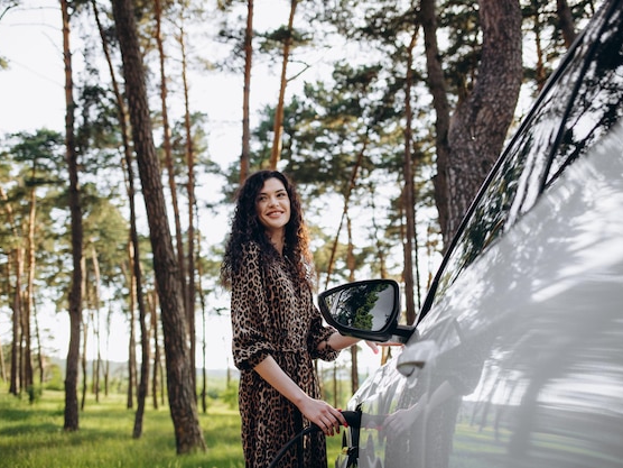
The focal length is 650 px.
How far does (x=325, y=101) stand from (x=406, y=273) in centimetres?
585

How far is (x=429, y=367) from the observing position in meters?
1.21

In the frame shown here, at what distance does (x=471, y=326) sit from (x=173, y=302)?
9.02 m

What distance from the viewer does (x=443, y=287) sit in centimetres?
148

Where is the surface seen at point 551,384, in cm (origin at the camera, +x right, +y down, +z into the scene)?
(29, 18, 77)

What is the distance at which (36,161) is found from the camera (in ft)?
78.6

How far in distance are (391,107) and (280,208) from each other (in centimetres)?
1504

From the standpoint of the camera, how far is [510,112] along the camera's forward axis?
6710 millimetres

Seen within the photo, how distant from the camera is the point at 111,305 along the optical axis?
4341cm

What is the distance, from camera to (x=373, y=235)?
27.0 m

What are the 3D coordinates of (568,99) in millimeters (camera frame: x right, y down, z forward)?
(419, -219, 1054)

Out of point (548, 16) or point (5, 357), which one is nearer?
point (548, 16)

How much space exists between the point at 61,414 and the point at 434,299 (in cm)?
2009

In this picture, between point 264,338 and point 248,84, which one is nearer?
point 264,338

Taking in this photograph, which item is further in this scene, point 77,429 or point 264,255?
point 77,429

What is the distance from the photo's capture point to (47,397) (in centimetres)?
3021

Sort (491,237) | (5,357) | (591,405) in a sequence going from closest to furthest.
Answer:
(591,405)
(491,237)
(5,357)

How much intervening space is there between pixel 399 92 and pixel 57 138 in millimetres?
9935

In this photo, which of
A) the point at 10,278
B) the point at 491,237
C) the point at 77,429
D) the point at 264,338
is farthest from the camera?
the point at 10,278

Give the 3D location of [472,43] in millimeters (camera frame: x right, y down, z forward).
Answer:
(3014, -3571, 12123)

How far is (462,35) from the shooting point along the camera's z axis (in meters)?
12.3

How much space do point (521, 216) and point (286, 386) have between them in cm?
136

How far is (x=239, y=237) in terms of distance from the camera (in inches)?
103
